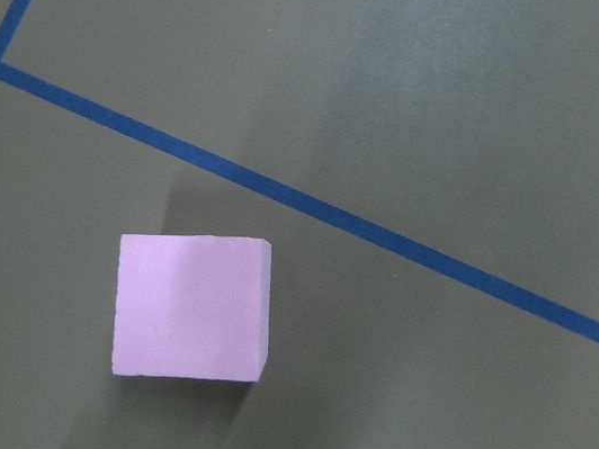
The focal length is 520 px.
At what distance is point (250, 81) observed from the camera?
28.9 cm

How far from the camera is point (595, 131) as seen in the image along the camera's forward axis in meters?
0.283

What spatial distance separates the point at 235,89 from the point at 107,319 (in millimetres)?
145

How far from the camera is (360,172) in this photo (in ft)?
0.933

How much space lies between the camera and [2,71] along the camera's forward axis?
0.292 m

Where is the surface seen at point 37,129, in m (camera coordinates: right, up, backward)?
(-0.148, 0.054, -0.289)

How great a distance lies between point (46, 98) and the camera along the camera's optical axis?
29.0 cm

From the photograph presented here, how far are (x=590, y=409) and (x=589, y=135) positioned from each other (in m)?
0.144

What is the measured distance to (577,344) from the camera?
27.7cm

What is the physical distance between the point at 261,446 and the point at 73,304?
0.128 meters

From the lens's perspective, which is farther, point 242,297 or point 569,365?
point 569,365

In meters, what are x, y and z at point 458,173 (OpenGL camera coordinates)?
(0.086, 0.027, -0.283)

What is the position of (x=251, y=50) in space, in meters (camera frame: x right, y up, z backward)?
(-0.027, 0.098, -0.290)

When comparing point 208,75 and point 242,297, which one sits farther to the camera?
point 208,75

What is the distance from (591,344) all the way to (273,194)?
18.5cm

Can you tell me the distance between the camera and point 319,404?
277 mm

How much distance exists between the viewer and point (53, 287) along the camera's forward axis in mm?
283

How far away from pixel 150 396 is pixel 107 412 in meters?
0.025

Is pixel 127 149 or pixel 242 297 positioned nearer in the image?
pixel 242 297

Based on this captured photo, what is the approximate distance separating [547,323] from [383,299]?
0.086 metres

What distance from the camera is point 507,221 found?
281mm
